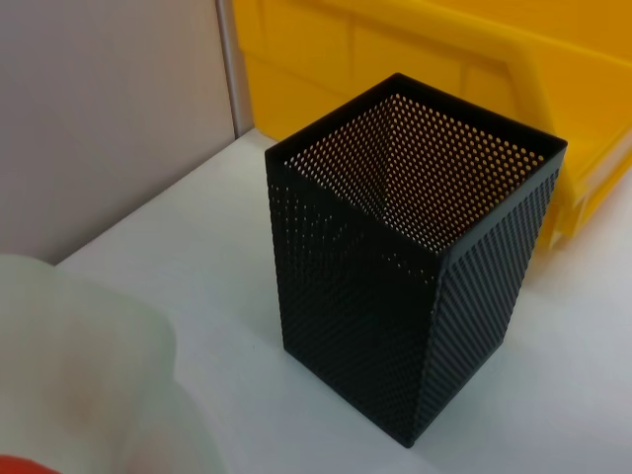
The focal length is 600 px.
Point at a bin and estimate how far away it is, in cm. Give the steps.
Location: (409, 197)
Endpoints: (328, 383), (445, 94)
Span in pixels = sqrt((445 - 328)**2 + (383 - 94)**2) = 312 px
Actual span ~ 12.5 cm
Distance = focal length * actual span / span in pixels = 600 * 12.5 / 312 = 24.0 cm
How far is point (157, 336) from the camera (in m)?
0.217
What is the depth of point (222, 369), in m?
0.267
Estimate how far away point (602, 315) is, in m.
0.280
